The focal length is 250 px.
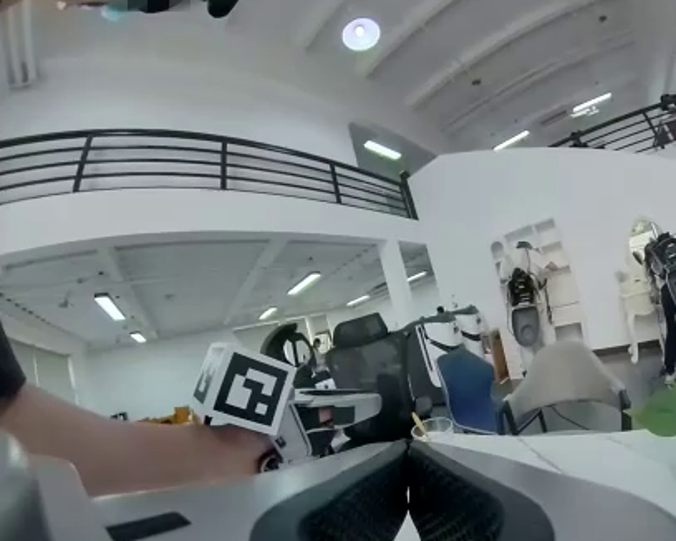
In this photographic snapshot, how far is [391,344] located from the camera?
1365mm

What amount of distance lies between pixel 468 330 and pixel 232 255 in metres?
3.182

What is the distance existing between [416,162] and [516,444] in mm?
6418

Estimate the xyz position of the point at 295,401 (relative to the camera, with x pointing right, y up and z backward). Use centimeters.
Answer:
(-4.6, -12.2, -22.4)

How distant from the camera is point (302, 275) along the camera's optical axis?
4837 millimetres

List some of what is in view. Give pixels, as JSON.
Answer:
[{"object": "small clear cup", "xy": [429, 432]}]

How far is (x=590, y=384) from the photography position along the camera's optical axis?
56.6 centimetres

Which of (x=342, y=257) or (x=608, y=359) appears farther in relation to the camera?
(x=342, y=257)

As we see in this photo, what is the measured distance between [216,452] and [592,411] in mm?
2437

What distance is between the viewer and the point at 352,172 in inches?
152.82

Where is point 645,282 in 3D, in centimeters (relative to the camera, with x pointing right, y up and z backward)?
(305.7, 7.8, -134.9)

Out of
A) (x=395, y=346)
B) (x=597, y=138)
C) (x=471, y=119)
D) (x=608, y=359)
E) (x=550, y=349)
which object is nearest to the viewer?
(x=550, y=349)

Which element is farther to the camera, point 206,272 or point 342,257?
point 342,257

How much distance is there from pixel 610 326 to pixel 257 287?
17.883 ft

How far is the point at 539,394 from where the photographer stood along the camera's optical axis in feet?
2.409

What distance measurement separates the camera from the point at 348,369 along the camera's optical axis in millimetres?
1411

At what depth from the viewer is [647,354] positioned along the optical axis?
3.929 feet

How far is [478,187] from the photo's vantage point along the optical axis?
311.5 centimetres
